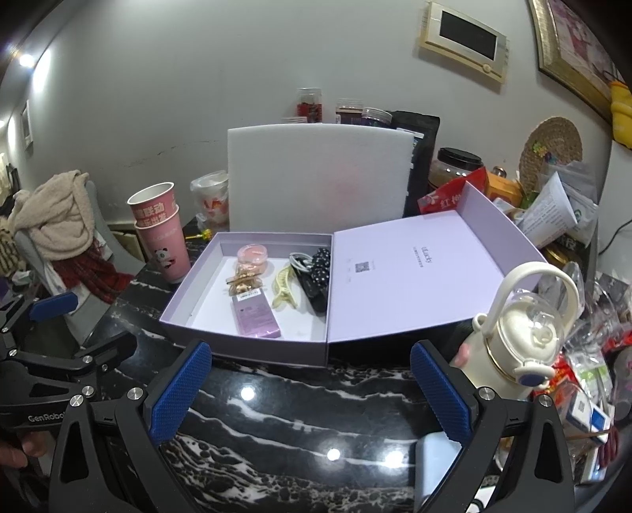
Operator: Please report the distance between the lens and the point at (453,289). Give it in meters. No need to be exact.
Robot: 0.24 m
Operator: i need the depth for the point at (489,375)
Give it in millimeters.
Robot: 151 mm
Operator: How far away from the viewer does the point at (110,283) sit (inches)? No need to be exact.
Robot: 29 in
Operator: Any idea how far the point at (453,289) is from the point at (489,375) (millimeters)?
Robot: 112 mm
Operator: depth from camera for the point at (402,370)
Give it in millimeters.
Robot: 277 mm
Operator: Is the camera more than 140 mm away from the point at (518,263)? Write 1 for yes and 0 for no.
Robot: 1
